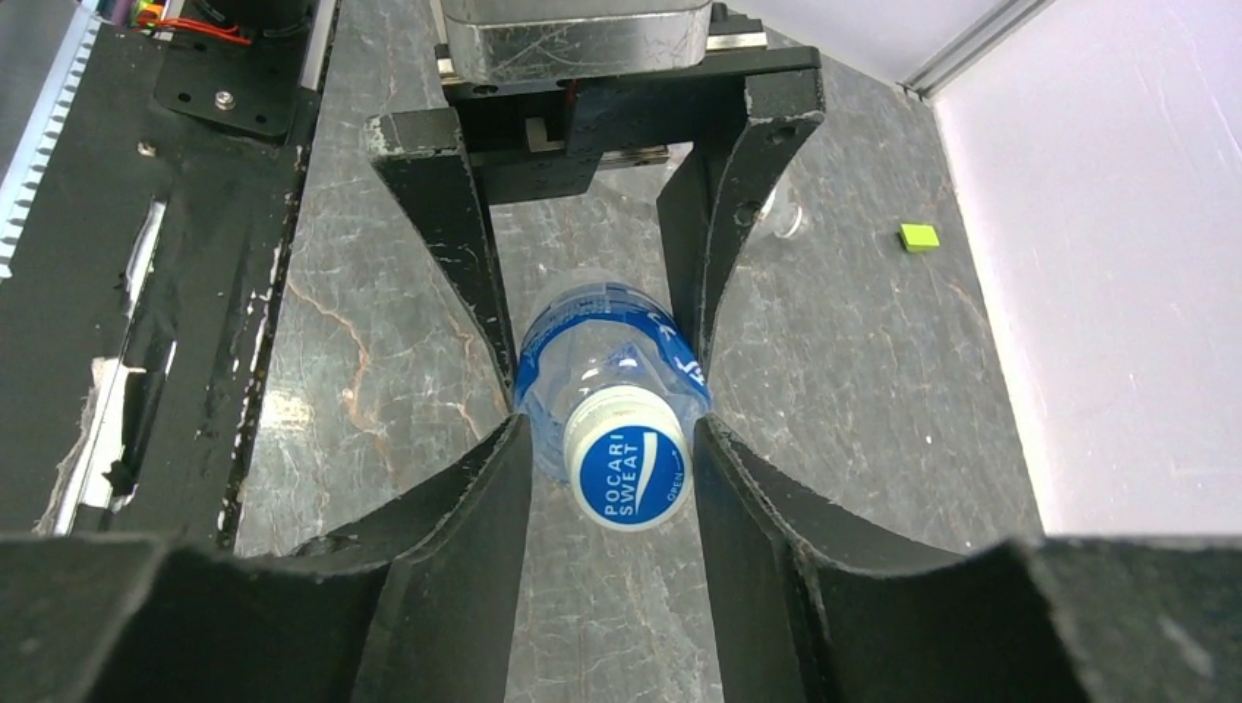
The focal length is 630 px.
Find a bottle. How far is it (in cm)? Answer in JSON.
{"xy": [614, 399], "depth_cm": 15.4}
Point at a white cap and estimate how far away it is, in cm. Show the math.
Position in the image: (627, 457)
Edge pixels: (609, 387), (644, 528)
Span in the image = √((644 − 609)² + (528 − 387)²) = 145 px
Physical span ≈ 3.5 cm
Distance from the camera = focal length × physical span ÷ span in the image = 630 × 3.5 ÷ 145 = 15.2 cm
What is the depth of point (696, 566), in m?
0.43
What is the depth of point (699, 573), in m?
0.43
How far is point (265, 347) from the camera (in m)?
0.35
